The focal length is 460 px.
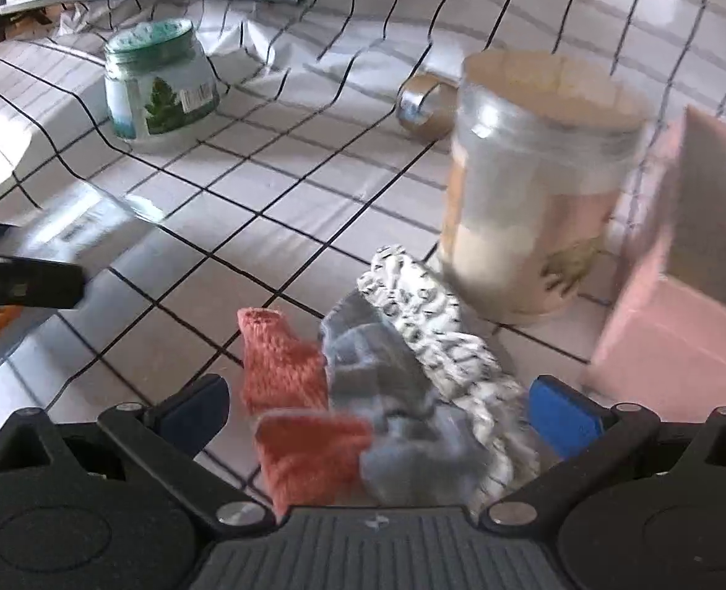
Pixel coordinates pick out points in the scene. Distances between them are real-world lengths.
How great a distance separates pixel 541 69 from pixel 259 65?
0.981 feet

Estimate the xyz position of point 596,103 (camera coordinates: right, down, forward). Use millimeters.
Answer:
(82, -67, 138)

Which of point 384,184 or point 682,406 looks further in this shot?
point 384,184

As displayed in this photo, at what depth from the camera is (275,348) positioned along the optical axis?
0.168 m

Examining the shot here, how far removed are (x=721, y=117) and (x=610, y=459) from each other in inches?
13.55

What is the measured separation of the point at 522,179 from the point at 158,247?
0.624 ft

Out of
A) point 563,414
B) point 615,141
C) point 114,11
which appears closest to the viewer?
point 563,414

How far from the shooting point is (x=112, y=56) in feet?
0.837

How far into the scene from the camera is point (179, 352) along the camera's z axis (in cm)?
19.3

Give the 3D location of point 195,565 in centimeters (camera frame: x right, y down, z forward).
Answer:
(-2.0, 3.3, 4.6)

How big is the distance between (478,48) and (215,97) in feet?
0.644

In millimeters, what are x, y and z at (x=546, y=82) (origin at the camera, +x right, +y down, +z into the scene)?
(67, -77, 147)

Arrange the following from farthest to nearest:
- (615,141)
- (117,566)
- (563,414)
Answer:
(615,141) > (563,414) > (117,566)

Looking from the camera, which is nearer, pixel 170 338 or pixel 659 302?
pixel 659 302

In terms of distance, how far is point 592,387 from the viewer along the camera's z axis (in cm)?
17.8

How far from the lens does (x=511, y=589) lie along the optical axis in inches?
1.68

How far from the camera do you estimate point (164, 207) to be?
0.262 m

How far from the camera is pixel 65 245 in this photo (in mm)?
179

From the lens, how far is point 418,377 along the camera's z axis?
167mm

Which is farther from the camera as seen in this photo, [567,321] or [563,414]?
[567,321]

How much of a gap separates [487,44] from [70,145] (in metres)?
0.329

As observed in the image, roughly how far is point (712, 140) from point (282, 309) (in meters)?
0.286

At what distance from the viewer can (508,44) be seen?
0.961 feet
